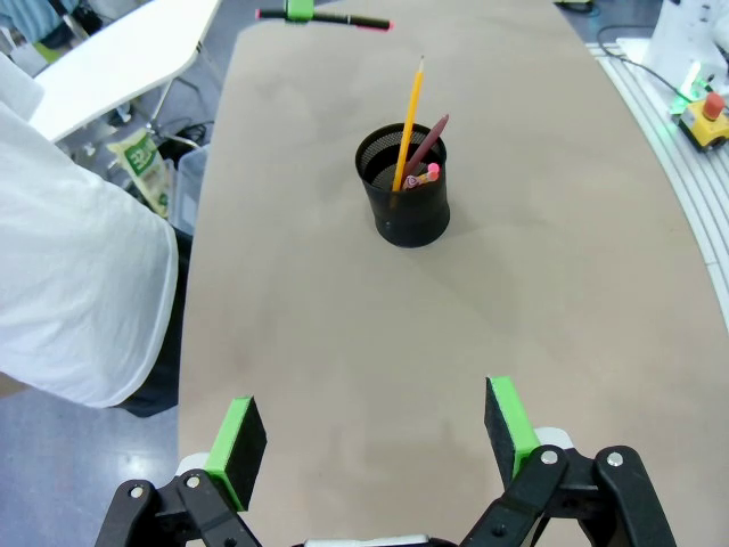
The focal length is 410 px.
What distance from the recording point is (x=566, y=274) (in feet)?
1.258

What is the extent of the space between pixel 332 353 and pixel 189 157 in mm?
1674

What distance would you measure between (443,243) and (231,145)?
1.133 ft

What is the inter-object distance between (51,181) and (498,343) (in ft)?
1.895

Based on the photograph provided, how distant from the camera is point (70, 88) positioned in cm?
89.3

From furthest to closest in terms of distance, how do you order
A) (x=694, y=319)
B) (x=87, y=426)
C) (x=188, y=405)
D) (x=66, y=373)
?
(x=87, y=426)
(x=66, y=373)
(x=188, y=405)
(x=694, y=319)

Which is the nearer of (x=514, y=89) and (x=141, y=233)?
(x=514, y=89)

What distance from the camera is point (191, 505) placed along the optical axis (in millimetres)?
88

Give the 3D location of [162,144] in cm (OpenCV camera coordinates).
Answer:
(-109.9, -75.6, 196.6)

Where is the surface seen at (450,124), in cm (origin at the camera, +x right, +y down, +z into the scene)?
(10.8, -20.1, 48.9)

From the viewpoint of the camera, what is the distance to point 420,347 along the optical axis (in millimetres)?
388

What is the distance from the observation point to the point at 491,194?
1.434ft

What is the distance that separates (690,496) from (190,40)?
1.135 metres

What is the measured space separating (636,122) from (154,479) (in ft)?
5.925

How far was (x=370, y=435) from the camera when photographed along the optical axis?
0.364 meters

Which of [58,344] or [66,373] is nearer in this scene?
[58,344]

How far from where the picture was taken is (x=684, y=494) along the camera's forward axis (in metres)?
0.268

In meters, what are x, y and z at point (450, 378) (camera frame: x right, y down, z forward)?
(0.079, 0.088, 0.370)

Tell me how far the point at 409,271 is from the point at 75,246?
42.9 centimetres

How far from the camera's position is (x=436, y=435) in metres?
0.352

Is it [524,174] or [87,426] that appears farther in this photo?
[87,426]

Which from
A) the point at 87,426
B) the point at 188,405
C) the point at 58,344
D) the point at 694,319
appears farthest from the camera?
the point at 87,426

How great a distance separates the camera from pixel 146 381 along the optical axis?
63.2cm
